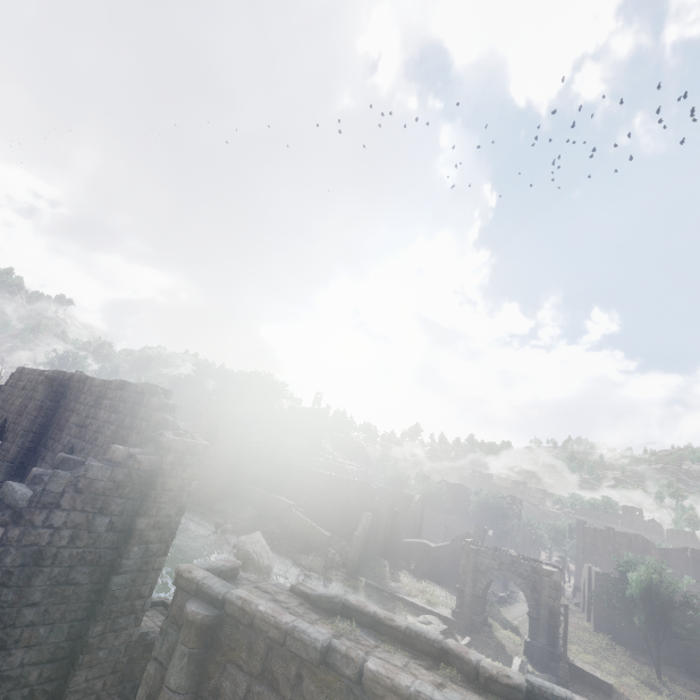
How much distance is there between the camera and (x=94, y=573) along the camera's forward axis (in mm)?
9440

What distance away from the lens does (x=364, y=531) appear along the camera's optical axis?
3716cm

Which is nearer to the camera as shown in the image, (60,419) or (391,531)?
(60,419)

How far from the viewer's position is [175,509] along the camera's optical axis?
10.8 meters

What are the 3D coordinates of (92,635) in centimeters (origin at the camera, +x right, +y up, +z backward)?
(-648, -723, -920)

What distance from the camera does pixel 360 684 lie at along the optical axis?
5.35m

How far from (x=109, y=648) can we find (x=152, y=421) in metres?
5.98

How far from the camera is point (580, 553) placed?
69.2 meters

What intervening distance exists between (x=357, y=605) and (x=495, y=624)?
32.4 metres

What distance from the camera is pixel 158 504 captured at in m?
10.4

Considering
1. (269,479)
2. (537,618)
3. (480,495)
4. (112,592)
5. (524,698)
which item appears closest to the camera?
(524,698)

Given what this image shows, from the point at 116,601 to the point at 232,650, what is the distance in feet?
18.2

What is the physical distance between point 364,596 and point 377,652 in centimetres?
3076

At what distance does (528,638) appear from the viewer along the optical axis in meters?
27.7

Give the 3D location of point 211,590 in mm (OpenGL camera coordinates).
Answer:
(-2583, -4520, -6805)

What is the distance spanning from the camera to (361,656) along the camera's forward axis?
215 inches

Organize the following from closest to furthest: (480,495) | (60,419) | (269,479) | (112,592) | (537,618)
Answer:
(112,592), (60,419), (537,618), (269,479), (480,495)

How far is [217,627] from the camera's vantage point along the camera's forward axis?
6523mm

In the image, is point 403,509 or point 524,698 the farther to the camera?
point 403,509

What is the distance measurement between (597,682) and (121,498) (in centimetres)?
3380

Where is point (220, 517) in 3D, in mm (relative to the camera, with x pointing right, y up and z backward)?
(-14851, -19461, -41854)

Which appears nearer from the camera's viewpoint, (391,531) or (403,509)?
(391,531)

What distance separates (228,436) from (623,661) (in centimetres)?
4505
